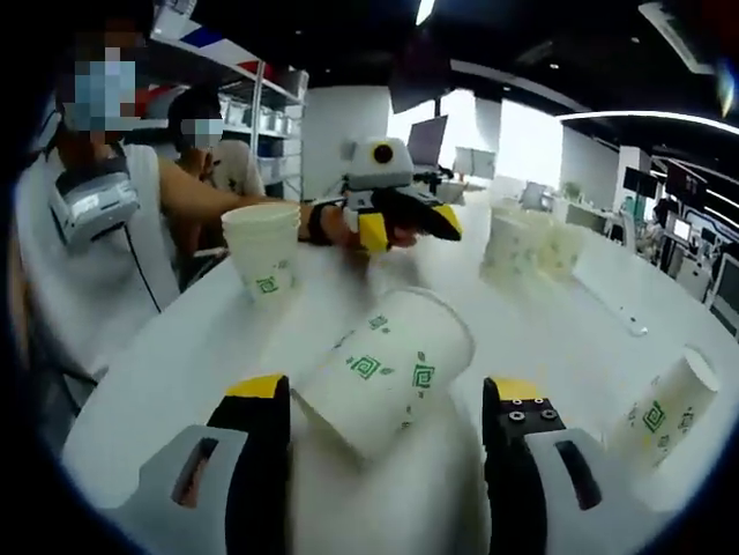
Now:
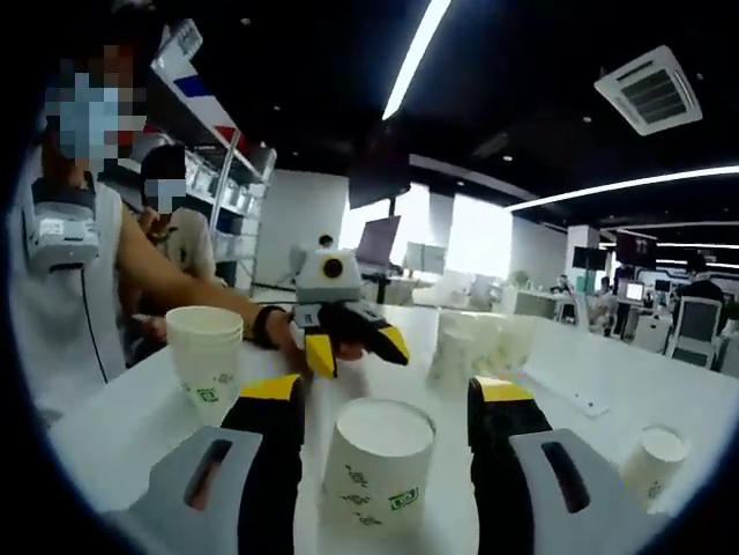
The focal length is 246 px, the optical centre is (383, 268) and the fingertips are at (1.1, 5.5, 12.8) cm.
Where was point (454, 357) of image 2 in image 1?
[508, 244]
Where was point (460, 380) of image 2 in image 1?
[512, 271]
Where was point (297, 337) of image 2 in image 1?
[351, 220]
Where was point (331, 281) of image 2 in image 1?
[382, 166]
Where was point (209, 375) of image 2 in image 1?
[268, 263]
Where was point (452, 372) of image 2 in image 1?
[505, 260]
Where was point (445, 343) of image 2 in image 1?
[498, 231]
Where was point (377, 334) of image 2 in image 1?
[430, 213]
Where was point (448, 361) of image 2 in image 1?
[502, 248]
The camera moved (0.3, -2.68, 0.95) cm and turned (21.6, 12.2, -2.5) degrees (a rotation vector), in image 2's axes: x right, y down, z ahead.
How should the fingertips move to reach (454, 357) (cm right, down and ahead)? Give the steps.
Match in image 1: (508, 244)
Lens distortion: too large to triangulate
Depth ≈ 27.9 cm
Right of the camera ≈ 8.7 cm
Down from the camera ≈ 11.0 cm
Offset = (right, down, depth) - fingertips = (8.7, 11.0, 27.9) - (1.1, 5.5, 12.8) = (7.6, 5.5, 15.1) cm
Between the fingers? no
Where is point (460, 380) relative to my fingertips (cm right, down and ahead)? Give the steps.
Match in image 1: (512, 271)
Lens distortion: too large to triangulate
Depth ≈ 27.4 cm
Right of the camera ≈ 9.6 cm
Down from the camera ≈ 14.1 cm
Offset = (right, down, depth) - fingertips = (9.6, 14.1, 27.4) - (1.1, 5.5, 12.8) = (8.5, 8.6, 14.6) cm
Between the fingers? no
